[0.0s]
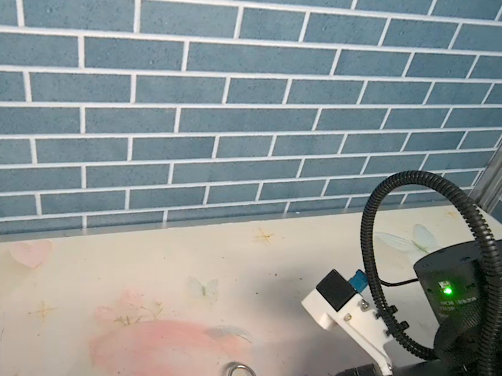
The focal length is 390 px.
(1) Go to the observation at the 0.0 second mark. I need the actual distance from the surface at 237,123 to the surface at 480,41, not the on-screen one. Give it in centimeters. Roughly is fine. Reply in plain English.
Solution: Straight-line distance, the surface at 237,123 to the surface at 480,41: 39 centimeters.
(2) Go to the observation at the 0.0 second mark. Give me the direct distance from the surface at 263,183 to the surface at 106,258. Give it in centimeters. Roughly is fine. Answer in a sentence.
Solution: The 3D distance between the surface at 263,183 and the surface at 106,258 comes to 28 centimeters.
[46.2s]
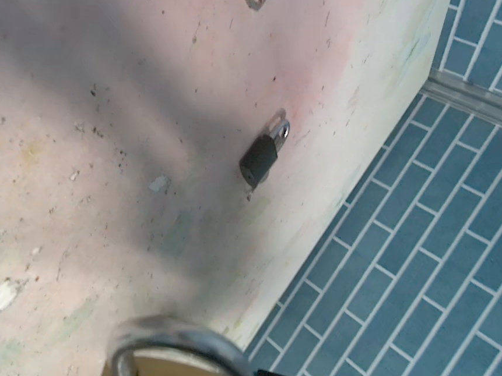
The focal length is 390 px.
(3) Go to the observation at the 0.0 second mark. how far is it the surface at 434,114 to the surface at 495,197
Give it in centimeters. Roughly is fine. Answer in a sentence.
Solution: The surface at 495,197 lies at a distance from the surface at 434,114 of about 26 centimeters.
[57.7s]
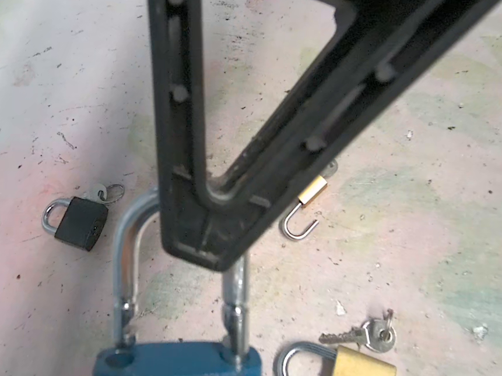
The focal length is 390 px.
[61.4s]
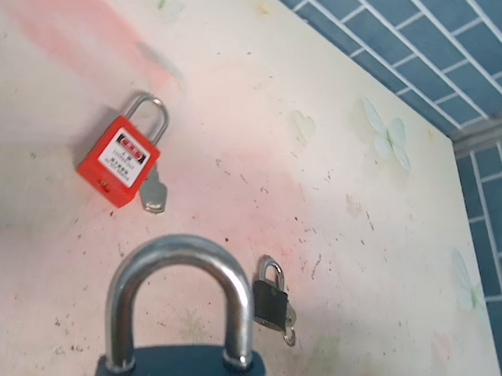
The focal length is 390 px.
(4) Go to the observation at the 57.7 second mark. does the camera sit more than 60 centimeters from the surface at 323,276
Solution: No.
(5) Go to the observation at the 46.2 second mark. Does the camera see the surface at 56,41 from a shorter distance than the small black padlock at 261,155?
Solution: Yes.
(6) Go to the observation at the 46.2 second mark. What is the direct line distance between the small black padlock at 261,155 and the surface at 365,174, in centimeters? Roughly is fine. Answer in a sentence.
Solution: The segment joining the small black padlock at 261,155 and the surface at 365,174 has a length of 55 centimeters.
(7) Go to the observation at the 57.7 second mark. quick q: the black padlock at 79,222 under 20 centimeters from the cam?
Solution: No.
